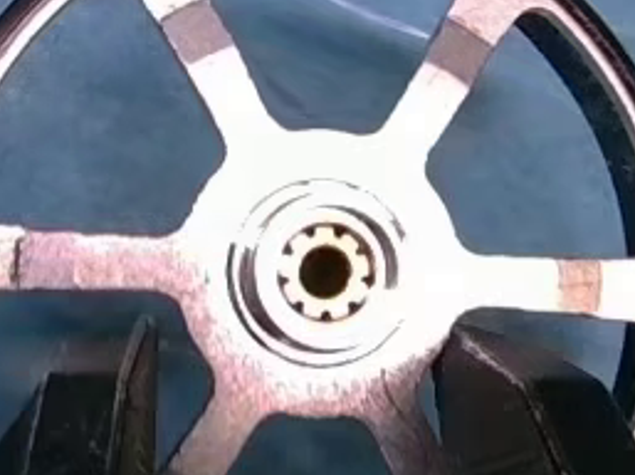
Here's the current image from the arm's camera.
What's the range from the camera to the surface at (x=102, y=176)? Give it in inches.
It's roughly 4.9 in from the lens.
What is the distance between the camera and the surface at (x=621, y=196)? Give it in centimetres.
It's about 10.6 cm away.
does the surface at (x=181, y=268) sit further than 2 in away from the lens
Yes
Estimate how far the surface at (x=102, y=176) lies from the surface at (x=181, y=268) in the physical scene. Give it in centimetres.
Around 3.9 cm.
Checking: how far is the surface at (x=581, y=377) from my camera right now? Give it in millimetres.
83 mm.
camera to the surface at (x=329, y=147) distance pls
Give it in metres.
About 0.094 m.
